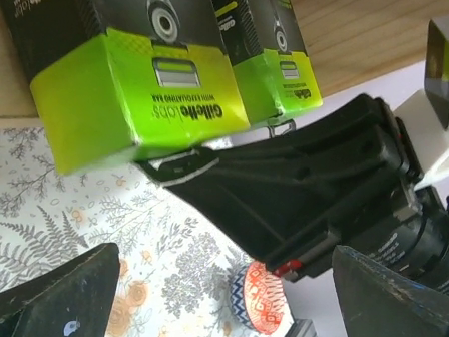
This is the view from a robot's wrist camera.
Question: Am I, at my fingertips, closer than 3 in to the green pack located at 119,44?
Answer: nope

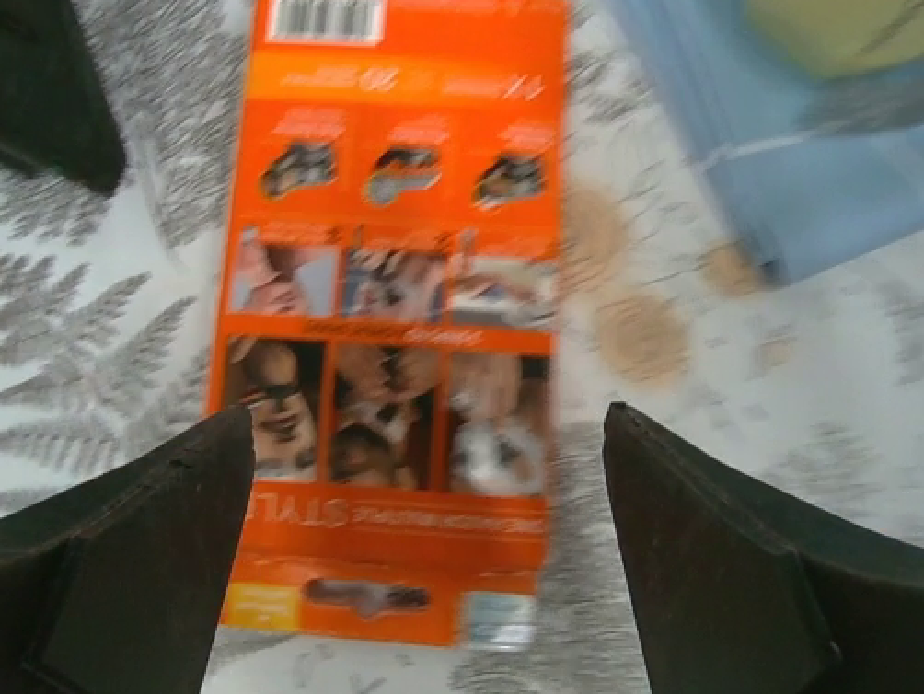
Question: Am I, at my fingertips, closer than 11 in to the blue cloth located at 812,197?
Answer: yep

